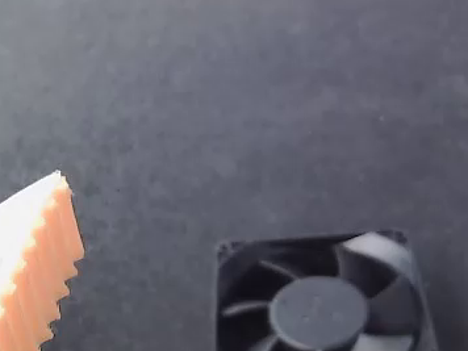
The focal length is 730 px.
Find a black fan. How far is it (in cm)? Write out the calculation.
Pixel: (322, 310)
Edges: (217, 307), (426, 307)
Apparent span = 426 − 217 = 209 px
Real span ≈ 9.1 cm
Depth = focal length × real span ÷ apparent span = 730 × 9.1 ÷ 209 = 31.8 cm
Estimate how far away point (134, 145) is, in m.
0.457
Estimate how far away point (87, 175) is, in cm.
43.0
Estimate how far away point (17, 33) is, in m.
0.611
